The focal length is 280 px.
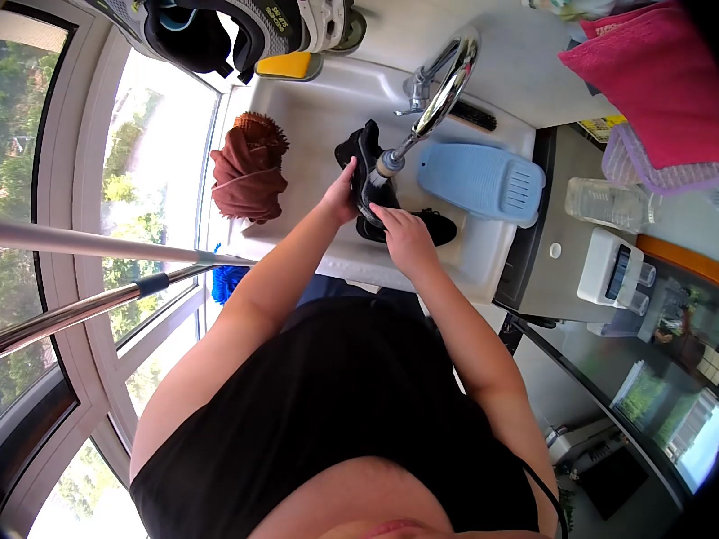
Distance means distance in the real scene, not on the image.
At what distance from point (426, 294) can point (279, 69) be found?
52.1cm

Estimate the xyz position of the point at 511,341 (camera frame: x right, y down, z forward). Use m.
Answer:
(1.048, 0.494, 1.656)

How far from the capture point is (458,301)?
448 mm

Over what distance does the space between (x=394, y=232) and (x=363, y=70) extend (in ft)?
1.21

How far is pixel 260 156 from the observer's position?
0.52m

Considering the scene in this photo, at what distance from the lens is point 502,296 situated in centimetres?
72.1

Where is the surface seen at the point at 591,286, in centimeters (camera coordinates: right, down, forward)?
(70.2, 5.7, 61.2)

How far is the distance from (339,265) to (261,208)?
214mm

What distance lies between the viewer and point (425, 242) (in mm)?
477

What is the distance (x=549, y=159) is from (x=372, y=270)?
1.823 feet

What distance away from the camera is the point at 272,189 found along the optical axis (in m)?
0.57

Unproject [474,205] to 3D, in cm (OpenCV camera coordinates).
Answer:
(29.3, -15.9, 64.1)

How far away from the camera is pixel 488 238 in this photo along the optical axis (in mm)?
668

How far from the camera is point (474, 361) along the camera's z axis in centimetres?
39.5

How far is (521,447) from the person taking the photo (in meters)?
0.23

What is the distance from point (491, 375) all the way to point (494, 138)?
541 mm

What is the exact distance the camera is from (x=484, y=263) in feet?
2.13

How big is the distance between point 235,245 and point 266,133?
0.26 metres
